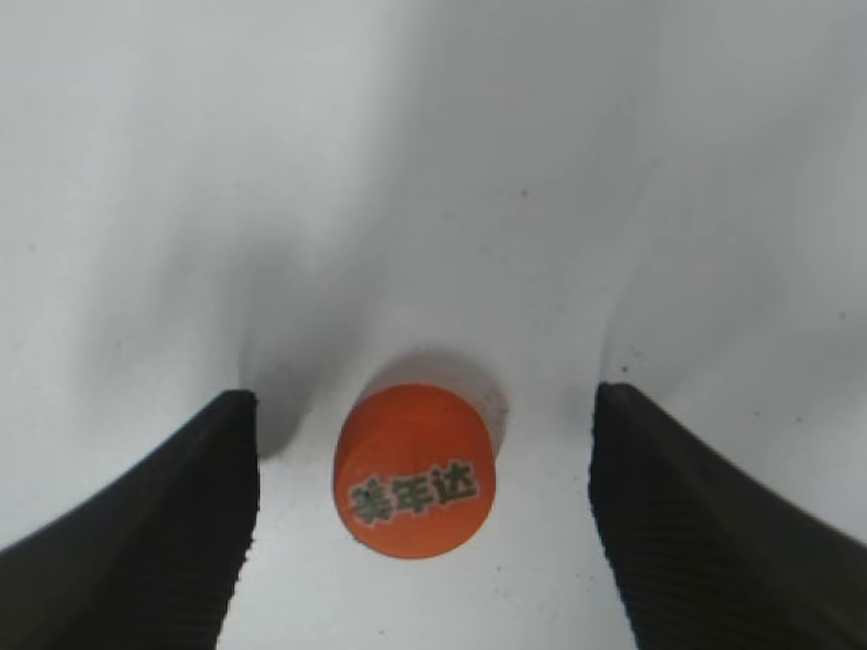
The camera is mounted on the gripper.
Checking: how far is the orange cap near (x=413, y=463) from my camera right now? Measure in centimeters. Roughly is fine. -> 11
